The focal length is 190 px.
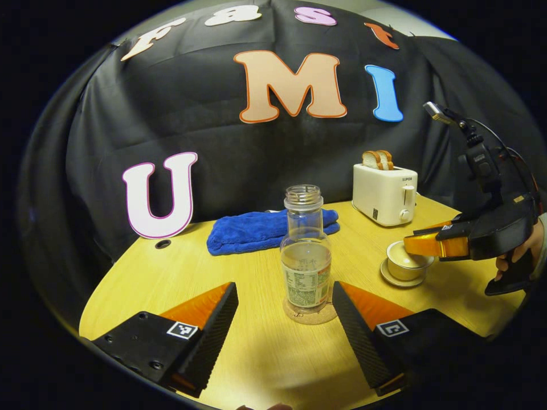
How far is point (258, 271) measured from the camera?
318mm

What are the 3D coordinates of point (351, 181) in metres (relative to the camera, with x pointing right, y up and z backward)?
(0.277, 0.094, -0.600)

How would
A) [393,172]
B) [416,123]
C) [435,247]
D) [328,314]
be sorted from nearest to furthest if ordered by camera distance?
1. [435,247]
2. [328,314]
3. [393,172]
4. [416,123]

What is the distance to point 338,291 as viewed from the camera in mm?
123

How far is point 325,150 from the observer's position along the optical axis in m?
0.555

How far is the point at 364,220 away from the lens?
47.2 cm

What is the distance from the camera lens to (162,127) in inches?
17.83

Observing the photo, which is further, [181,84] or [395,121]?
[395,121]

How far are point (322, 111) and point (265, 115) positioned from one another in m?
0.180

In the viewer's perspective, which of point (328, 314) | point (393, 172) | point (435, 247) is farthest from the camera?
point (393, 172)

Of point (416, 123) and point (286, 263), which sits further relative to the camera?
point (416, 123)

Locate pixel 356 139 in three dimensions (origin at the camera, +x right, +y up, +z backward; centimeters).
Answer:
(28.2, 25.6, -54.1)

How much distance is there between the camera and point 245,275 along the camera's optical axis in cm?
30.9

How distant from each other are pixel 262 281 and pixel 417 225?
1.446ft

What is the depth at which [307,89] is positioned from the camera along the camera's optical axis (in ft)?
1.459

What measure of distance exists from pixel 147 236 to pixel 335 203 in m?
0.652

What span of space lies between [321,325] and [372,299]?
0.455 feet

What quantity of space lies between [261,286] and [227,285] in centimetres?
17.0

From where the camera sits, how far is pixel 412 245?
8.08 inches

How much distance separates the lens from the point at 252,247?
1.262 feet

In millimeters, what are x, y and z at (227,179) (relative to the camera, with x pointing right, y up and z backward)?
(-143, 88, -540)

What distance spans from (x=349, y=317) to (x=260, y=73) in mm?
629

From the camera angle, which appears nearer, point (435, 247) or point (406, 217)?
point (435, 247)
